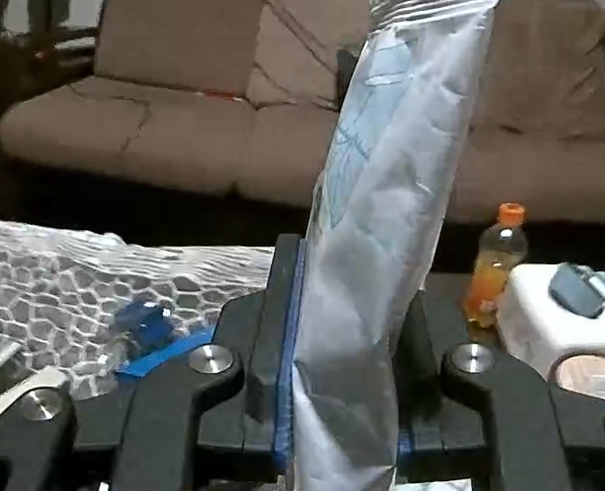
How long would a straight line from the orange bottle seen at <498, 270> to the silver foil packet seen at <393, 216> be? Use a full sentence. As the crow flies, the orange bottle seen at <498, 270> to the silver foil packet seen at <393, 216> is 61 cm.
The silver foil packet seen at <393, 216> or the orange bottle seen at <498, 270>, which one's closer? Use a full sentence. Of the silver foil packet seen at <393, 216> and the orange bottle seen at <498, 270>, the one nearer the lens is the silver foil packet.
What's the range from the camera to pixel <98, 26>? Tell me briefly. The camera is separated from pixel <98, 26> by 170 cm.
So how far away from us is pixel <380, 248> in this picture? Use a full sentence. As far as I can tell, pixel <380, 248> is 8 cm from the camera.
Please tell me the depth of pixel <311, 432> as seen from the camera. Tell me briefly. The range from the camera to pixel <311, 432> is 8 cm.
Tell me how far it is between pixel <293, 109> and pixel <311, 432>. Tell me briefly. The distance from pixel <293, 109> to pixel <311, 432> is 152 cm.
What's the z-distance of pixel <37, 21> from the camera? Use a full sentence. The estimated depth of pixel <37, 21> from the camera is 176 cm.
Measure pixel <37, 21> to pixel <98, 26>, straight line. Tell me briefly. Pixel <37, 21> and pixel <98, 26> sit about 30 cm from each other.
